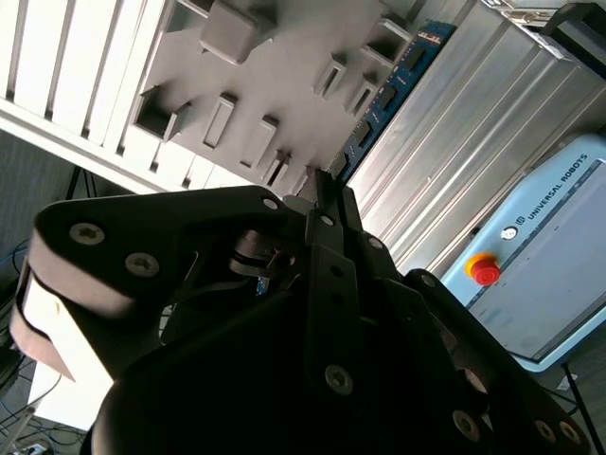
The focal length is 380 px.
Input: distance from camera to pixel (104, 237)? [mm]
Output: 78mm
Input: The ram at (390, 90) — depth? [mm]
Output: 157mm
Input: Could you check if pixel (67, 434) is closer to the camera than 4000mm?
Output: yes
